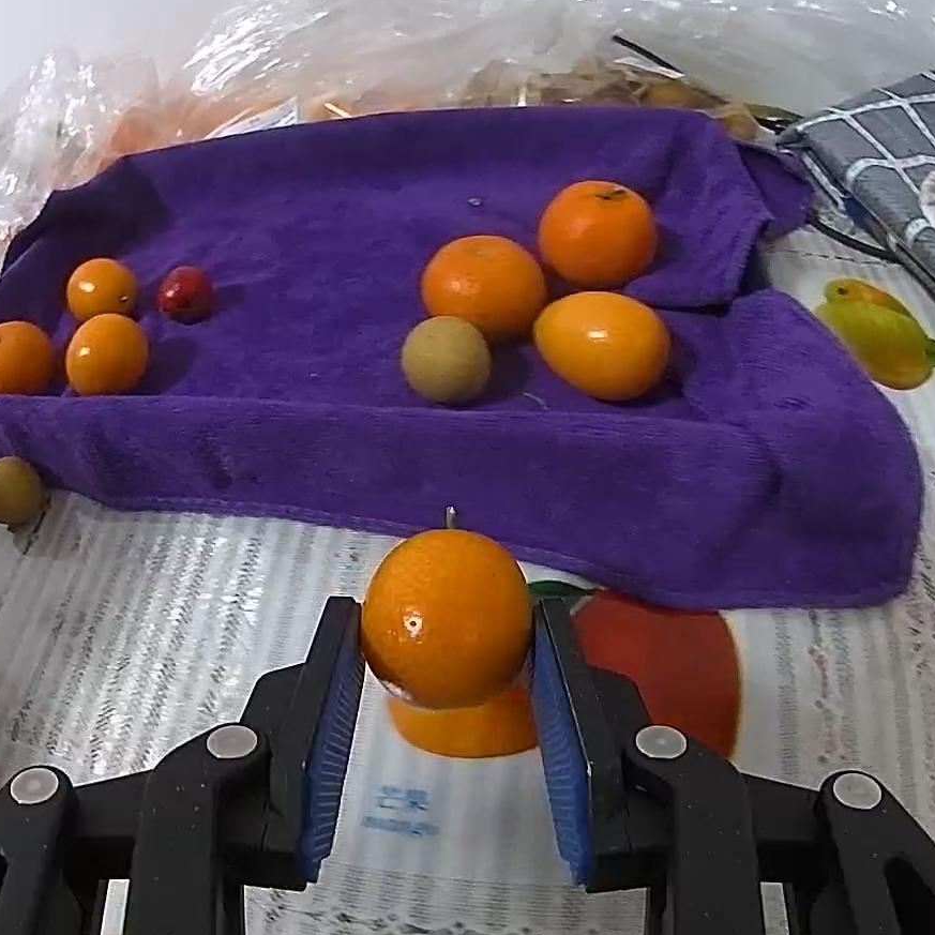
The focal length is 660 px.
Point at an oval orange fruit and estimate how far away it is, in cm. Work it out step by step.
Position in the image: (602, 342)
Endpoints: (578, 389), (625, 296)
Size in pixels = sqrt((625 - 578)**2 + (389 - 296)**2) = 104 px
True size ~ 3.0 cm
Distance from the camera = focal length * true size / size in pixels = 660 * 3.0 / 104 = 19.0 cm
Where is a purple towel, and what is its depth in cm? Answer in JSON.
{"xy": [763, 477], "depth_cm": 13.6}
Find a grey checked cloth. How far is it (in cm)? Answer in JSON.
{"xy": [881, 167], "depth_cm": 21.9}
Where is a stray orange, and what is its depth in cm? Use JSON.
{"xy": [596, 230], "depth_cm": 21.2}
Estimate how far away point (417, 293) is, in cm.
24.3
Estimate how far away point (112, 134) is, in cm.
33.5
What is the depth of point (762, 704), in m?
0.132
